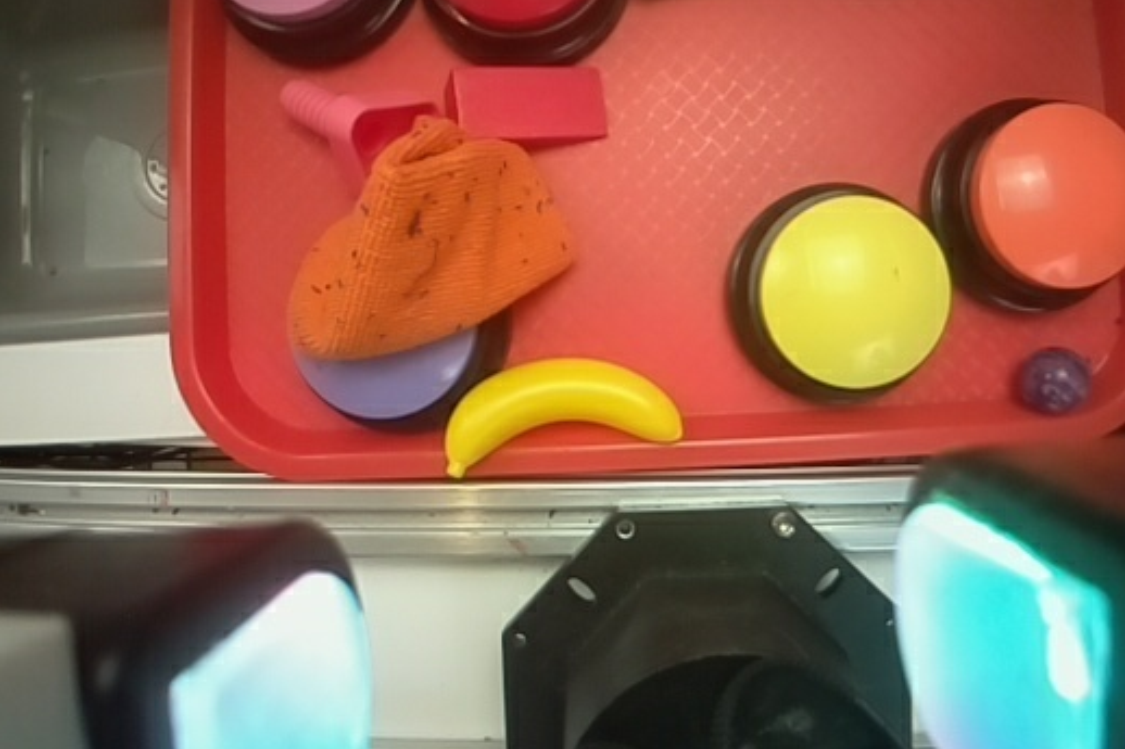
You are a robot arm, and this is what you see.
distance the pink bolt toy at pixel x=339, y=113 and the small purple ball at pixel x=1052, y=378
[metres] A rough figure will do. 0.29 metres.
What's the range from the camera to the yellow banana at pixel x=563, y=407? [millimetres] 274 millimetres.
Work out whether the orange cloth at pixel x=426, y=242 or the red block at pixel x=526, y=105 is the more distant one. The red block.
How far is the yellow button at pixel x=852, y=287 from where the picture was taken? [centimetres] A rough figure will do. 26 centimetres.
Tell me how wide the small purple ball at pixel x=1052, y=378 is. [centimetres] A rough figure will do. 3 centimetres.
